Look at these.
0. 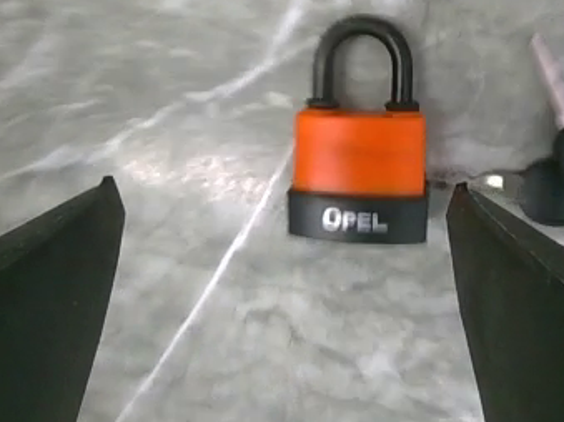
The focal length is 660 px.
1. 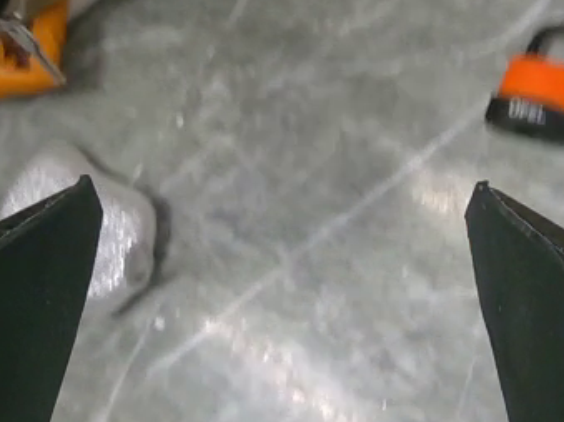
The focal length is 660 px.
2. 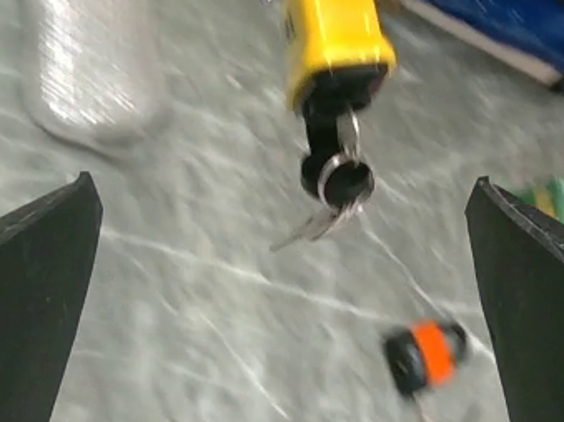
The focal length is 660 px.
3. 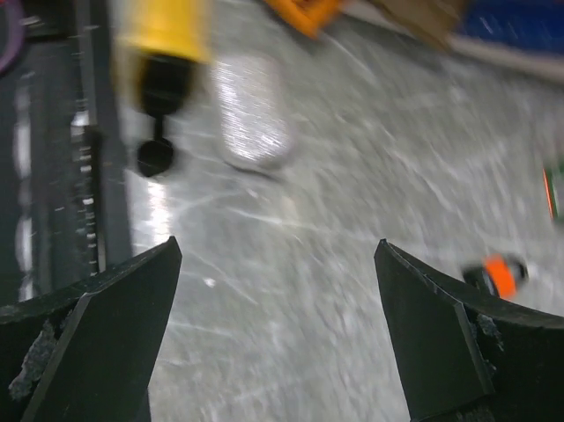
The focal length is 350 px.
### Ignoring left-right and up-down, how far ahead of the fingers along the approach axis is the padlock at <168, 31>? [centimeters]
around 4.2 centimeters

